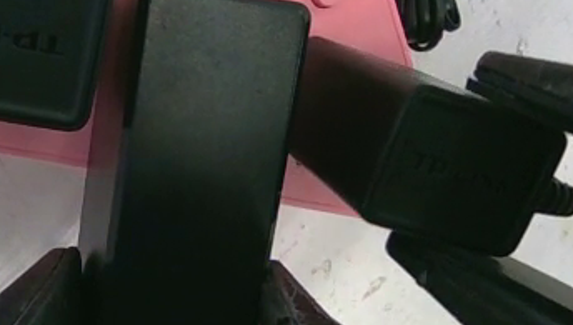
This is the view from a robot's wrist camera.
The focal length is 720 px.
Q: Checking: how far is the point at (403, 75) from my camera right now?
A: Approximately 12.7 centimetres
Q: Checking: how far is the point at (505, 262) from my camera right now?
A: Approximately 13.8 centimetres
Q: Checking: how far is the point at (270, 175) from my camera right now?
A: Approximately 12.6 centimetres
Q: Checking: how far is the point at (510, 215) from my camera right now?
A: Approximately 13.6 centimetres
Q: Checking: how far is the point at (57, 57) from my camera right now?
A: Approximately 10.3 centimetres
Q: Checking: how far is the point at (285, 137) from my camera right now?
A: Approximately 12.6 centimetres
